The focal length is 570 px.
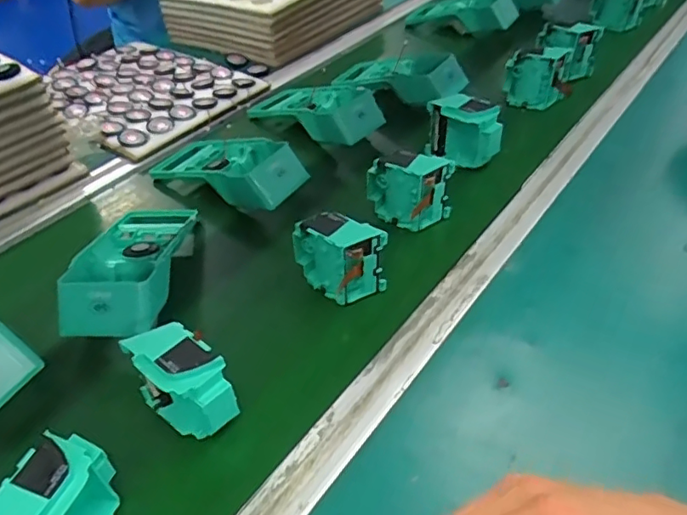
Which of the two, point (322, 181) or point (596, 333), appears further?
point (322, 181)

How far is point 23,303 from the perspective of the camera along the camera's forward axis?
54.7 centimetres

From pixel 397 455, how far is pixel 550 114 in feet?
1.879

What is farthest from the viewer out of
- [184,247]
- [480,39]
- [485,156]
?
[480,39]

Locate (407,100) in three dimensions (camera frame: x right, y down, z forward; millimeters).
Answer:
(90, -219, 793)

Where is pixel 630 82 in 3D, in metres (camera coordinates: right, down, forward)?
(0.416, -0.254, 0.821)

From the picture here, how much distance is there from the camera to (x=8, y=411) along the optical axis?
0.444 m

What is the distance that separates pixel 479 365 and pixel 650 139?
1.523ft

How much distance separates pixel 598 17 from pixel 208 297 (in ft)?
2.744

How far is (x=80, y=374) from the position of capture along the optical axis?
472mm

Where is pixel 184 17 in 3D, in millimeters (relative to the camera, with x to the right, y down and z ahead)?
(-265, -399, 941)

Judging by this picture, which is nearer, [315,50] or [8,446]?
[8,446]

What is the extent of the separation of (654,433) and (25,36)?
1.386 m

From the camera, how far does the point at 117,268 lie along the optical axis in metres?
0.544

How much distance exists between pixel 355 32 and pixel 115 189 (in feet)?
1.870

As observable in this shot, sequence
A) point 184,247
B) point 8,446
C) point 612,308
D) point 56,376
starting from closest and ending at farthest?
1. point 8,446
2. point 56,376
3. point 612,308
4. point 184,247

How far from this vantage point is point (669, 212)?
2.079 feet

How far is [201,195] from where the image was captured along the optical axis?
0.644 meters

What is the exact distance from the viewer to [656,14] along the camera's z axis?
1.065m

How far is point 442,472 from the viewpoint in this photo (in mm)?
401

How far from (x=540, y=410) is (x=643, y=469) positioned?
7.6 centimetres

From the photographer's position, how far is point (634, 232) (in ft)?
1.960
